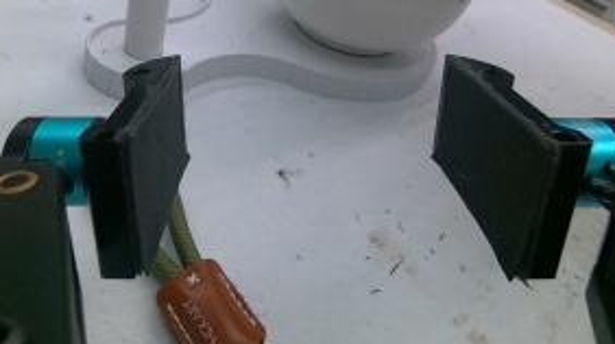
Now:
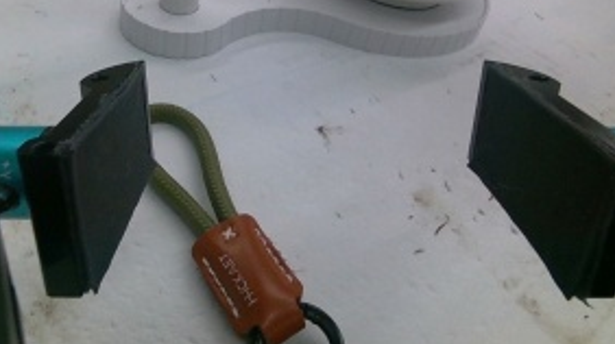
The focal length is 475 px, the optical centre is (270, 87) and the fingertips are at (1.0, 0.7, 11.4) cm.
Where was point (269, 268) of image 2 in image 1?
[232, 312]
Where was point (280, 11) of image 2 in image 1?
[241, 57]
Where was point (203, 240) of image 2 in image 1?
[168, 287]
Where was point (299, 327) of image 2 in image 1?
out of view
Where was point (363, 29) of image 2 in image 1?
[320, 75]
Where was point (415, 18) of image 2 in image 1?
[369, 65]
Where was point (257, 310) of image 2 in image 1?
out of view
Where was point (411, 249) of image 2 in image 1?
[368, 289]
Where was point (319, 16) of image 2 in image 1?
[279, 62]
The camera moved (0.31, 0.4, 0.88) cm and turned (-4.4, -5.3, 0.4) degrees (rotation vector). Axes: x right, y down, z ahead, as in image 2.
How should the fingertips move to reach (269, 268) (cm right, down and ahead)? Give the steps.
Match in image 1: (232, 312)
Lens distortion: small
Without the rotation = (232, 312) rotated by (4.4, 5.3, -0.4) degrees = (278, 268)
Shift in x = 278 − 269 = 9 px, too small to triangulate
Depth by eye ≈ 14.8 cm
Right of the camera = (x − centre x) × depth / focal length = (269 − 270) × 14.8 / 475 = 0.0 cm
Down from the camera = (y − centre y) × depth / focal length = (268 − 87) × 14.8 / 475 = 5.6 cm
Offset = (right, down, depth) − fingertips = (0.0, 5.6, 14.8) − (1.0, 0.7, 11.4) = (-1.0, 4.9, 3.4) cm
Is that point where the fingertips would close? no
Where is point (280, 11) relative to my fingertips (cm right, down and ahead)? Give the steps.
Match in image 1: (241, 57)
Lens distortion: small
Without the rotation = (241, 57) rotated by (4.4, 5.3, -0.4) degrees = (285, 20)
Shift in y = 20 − 11 = 9 px, too small to triangulate
Depth by eye ≈ 26.5 cm
Right of the camera = (x − centre x) × depth / focal length = (280 − 270) × 26.5 / 475 = 0.6 cm
Down from the camera = (y − centre y) × depth / focal length = (11 − 87) × 26.5 / 475 = -4.2 cm
Offset = (right, down, depth) − fingertips = (0.6, -4.2, 26.5) − (1.0, 0.7, 11.4) = (-0.4, -4.9, 15.1) cm
Is that point where the fingertips would close? no
